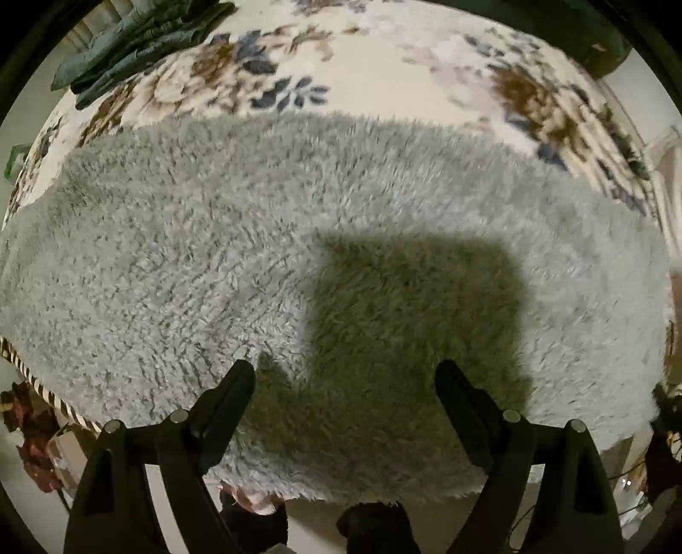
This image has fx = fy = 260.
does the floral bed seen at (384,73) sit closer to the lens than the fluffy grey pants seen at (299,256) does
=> no
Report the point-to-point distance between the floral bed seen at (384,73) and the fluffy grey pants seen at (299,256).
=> roughly 162 mm
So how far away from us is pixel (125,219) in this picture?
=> roughly 127 mm
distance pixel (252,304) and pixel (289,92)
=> roughly 154 mm
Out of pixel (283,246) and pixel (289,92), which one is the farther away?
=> pixel (289,92)
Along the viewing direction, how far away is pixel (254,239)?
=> roughly 126 mm
